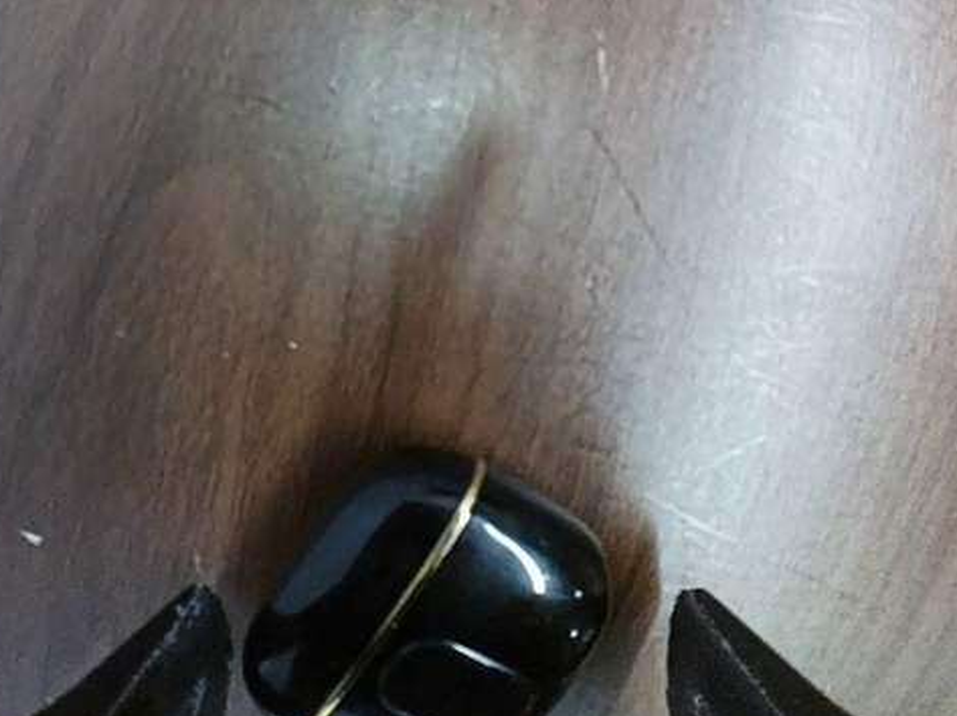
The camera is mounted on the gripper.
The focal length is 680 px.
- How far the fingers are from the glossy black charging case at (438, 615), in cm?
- 1.4 cm
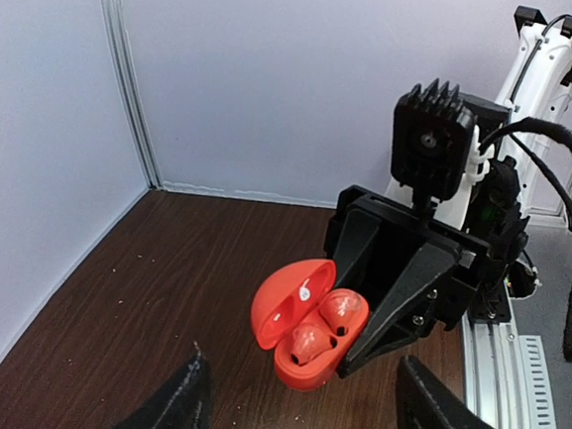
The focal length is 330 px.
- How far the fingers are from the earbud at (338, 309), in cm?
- 3.6 cm
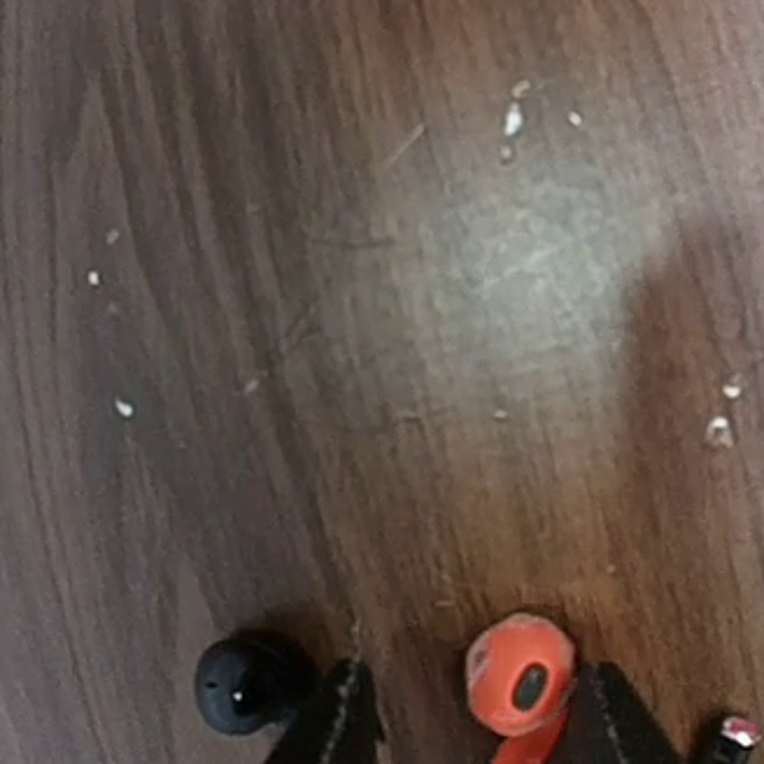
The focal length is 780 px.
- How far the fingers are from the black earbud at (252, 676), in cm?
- 3.2 cm
